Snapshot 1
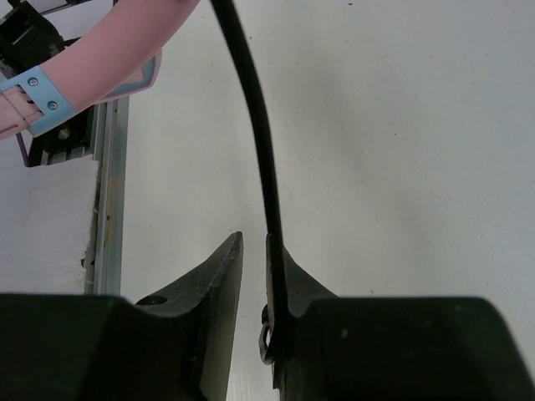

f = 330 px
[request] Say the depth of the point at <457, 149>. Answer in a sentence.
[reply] The depth is 36.7 centimeters.
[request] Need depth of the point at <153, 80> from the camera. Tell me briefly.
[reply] 20.3 centimeters, roughly.
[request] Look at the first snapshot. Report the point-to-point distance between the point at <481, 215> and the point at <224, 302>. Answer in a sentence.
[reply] They're about 33.2 centimeters apart.
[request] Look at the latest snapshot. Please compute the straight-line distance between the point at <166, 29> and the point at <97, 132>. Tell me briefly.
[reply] Roughly 38.9 centimeters.
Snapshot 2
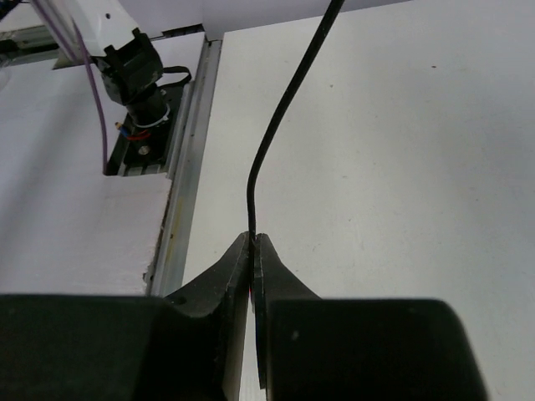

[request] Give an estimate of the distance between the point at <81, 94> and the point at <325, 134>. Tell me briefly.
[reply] Looks like 53.0 centimeters.
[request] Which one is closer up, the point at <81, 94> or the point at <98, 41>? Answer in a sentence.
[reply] The point at <98, 41> sits closer.
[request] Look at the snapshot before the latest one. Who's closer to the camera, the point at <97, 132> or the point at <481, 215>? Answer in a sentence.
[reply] It's the point at <481, 215>.
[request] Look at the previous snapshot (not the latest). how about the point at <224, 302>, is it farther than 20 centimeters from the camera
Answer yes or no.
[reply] No.
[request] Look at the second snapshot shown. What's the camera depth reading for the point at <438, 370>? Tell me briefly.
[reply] Close to 3.1 centimeters.
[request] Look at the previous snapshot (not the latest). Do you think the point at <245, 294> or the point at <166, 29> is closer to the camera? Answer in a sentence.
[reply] It's the point at <166, 29>.
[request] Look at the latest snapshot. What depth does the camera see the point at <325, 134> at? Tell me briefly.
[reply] Close to 48.4 centimeters.
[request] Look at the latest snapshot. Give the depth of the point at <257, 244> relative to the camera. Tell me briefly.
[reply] Close to 12.9 centimeters.
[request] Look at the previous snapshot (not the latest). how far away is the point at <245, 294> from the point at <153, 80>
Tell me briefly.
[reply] Roughly 22.1 centimeters in a straight line.
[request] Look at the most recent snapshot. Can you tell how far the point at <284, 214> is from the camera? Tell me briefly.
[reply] Looks like 41.4 centimeters.
